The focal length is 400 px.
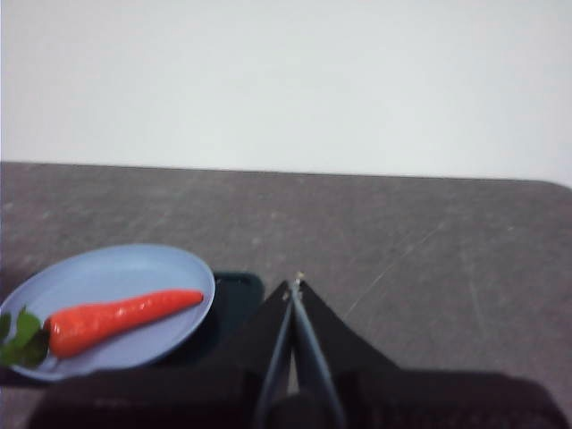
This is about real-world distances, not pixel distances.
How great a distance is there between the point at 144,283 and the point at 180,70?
0.439 metres

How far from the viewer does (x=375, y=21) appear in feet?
2.194

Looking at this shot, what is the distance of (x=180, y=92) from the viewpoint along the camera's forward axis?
0.746m

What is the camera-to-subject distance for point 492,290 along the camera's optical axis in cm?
46.7

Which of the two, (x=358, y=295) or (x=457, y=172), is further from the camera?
(x=457, y=172)

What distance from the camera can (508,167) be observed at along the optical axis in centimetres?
76.9

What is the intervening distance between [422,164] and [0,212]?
2.359 feet

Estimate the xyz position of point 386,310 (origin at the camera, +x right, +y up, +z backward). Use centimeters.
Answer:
(10.0, -10.5, -43.4)

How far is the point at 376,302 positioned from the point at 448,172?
1.414ft

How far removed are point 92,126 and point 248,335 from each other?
814mm

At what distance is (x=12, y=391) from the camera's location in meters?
0.336

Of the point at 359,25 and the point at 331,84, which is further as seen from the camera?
the point at 331,84

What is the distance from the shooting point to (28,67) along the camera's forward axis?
29.20 inches

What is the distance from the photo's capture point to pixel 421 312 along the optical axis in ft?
1.422

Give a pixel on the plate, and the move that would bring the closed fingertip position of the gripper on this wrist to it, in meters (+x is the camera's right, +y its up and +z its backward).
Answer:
(133, 267), offset (-0.187, -0.034, -0.347)

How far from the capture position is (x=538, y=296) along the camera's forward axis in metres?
0.460

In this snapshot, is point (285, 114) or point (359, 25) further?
point (285, 114)

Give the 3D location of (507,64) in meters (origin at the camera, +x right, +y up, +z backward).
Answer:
(0.361, 0.251, -0.683)
